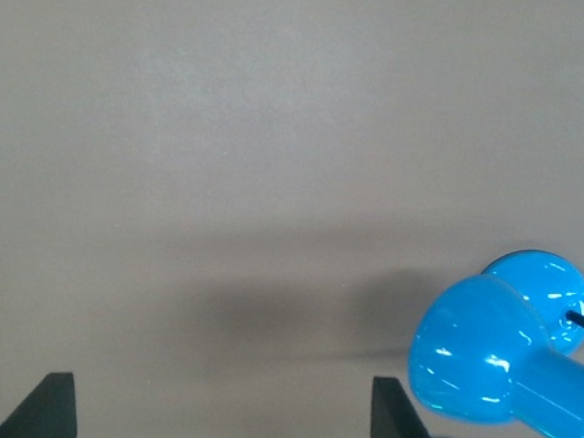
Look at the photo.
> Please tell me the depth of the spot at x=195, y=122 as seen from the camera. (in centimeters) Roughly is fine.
55 centimeters from the camera.
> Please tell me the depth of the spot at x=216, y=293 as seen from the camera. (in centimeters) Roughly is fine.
58 centimeters from the camera.
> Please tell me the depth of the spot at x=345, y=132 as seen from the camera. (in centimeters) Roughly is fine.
56 centimeters from the camera.
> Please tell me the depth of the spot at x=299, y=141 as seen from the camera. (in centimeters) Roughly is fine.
56 centimeters from the camera.
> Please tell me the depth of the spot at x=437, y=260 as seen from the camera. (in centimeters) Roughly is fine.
59 centimeters from the camera.
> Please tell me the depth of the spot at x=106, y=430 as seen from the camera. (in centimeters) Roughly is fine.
60 centimeters from the camera.
